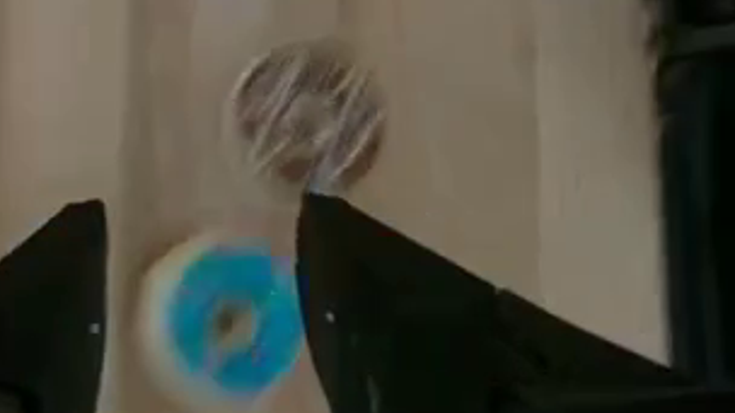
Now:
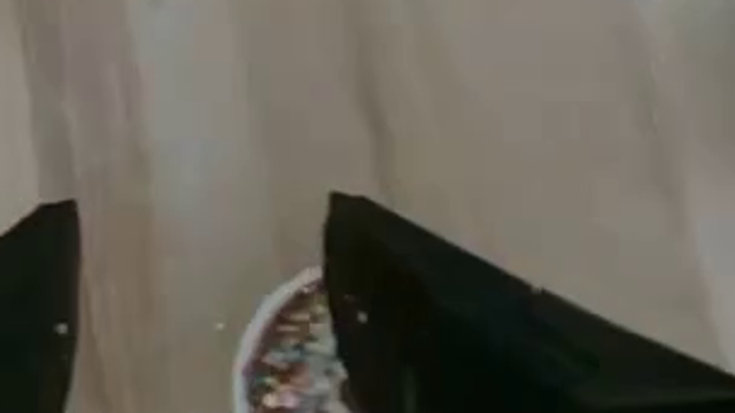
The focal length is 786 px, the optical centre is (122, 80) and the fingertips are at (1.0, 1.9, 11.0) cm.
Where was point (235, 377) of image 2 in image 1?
[228, 102]
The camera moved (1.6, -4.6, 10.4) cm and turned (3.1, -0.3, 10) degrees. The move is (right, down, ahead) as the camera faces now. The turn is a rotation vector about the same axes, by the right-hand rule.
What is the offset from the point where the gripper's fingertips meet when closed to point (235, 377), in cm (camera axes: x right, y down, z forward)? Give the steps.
In image 1: (228, 102)
Lens distortion: small
Without the rotation = (228, 102) rotated by (-3.1, 0.3, -10) degrees = (238, 125)
Disparity in y = 125 - 377 = -252 px
Pixels from centre = 125 - 80 = 45 px
Depth = (focal length × move down - pixels from centre × move ahead) / disparity = (786 × (-4.6) - 45 × 10.4) / (-252) = (-3615.6 - 468) / (-252) = -4083.6 / (-252) = 16.2 cm
Right of the camera = (x - centre x) × depth / focal length = (235 - 122) × 16.2 / 786 = 2.3 cm
Down from the camera = (y - centre y) × depth / focal length = (377 - 80) × 16.2 / 786 = 6.1 cm
Offset = (right, down, depth) - fingertips = (2.3, 6.1, 16.2) - (1.0, 1.9, 11.0) = (1.3, 4.2, 5.2) cm
Between the fingers? no
